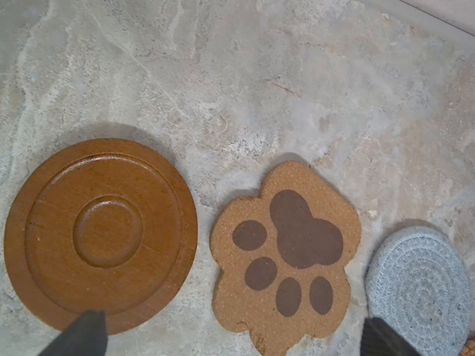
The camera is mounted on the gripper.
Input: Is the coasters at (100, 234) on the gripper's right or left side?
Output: Left
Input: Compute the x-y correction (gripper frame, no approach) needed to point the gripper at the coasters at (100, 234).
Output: Left by 8.4 cm / down by 5.5 cm
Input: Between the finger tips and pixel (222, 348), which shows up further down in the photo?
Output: Pixel (222, 348)
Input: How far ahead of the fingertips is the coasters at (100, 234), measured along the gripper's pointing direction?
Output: 9.1 cm
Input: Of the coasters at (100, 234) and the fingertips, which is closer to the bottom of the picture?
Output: The fingertips
